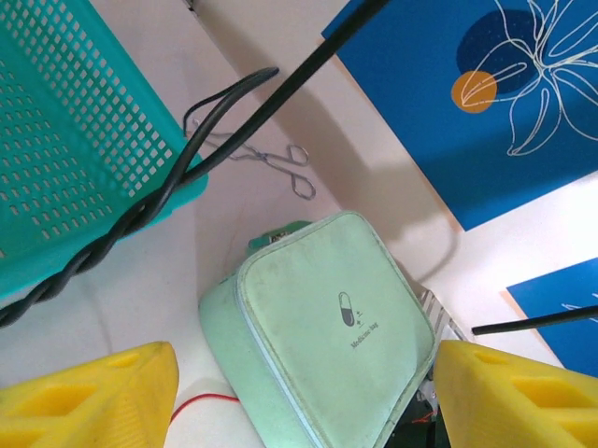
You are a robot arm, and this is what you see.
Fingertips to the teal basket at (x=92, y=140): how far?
About 14.8 in.
